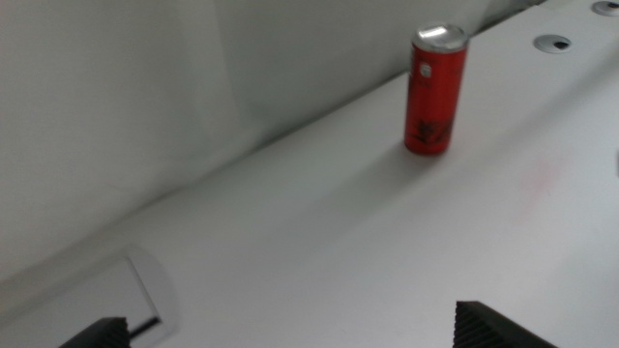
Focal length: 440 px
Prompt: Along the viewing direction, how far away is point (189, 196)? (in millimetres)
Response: ~496mm

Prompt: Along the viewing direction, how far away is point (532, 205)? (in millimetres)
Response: ~430mm

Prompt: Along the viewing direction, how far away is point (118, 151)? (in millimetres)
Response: ~436mm

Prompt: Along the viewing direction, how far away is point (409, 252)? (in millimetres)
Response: ~409mm

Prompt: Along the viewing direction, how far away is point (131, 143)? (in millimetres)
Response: ~439mm

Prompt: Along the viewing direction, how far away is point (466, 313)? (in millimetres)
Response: ~106mm

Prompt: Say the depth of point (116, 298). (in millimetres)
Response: ~428mm

